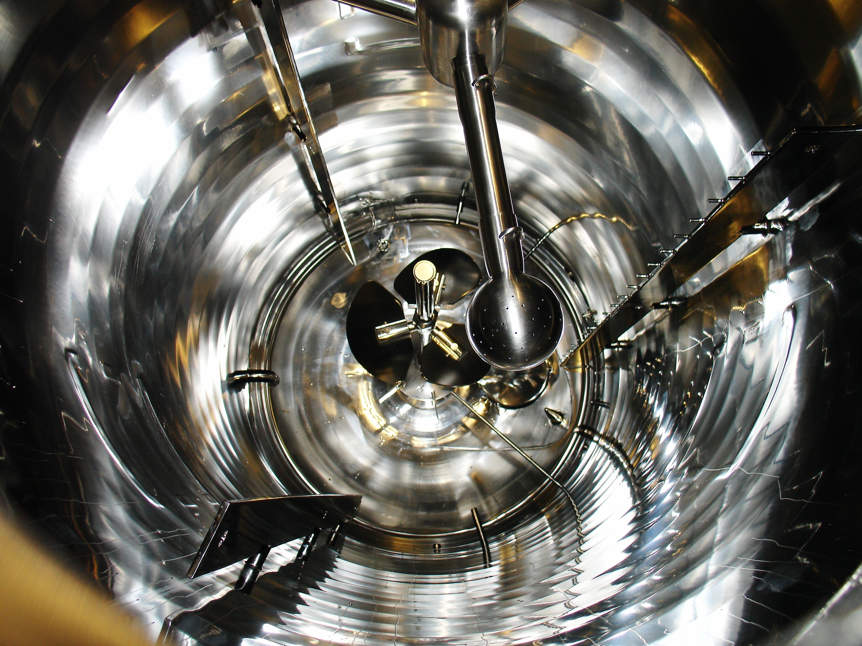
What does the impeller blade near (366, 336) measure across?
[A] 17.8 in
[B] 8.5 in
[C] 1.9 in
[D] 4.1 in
B
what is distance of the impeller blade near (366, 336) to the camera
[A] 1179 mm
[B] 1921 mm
B
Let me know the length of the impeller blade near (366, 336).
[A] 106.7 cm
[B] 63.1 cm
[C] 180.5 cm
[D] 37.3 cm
D
